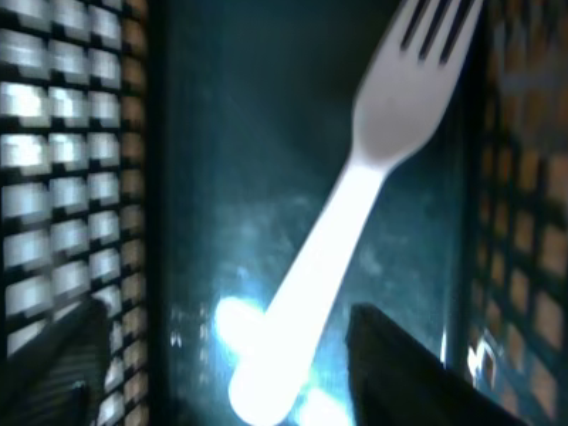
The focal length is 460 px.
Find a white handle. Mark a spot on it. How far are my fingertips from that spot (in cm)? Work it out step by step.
Where the fingertips would meet: at (226, 337), depth ≈ 9.5 cm
White handle: at (274, 368), depth ≈ 16.2 cm
Forward = object depth − fingertip depth = 16.2 − 9.5 = 6.7 cm
Right of the fingertips ≈ 1.7 cm
Down from the fingertips ≈ 3.6 cm
Straight-line distance = √(forward² + right² + down²) = √(6.7² + 1.7² + 3.6²) = 7.8 cm
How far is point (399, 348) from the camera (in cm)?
7.4
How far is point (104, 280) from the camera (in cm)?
14.5
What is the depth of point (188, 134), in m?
0.169
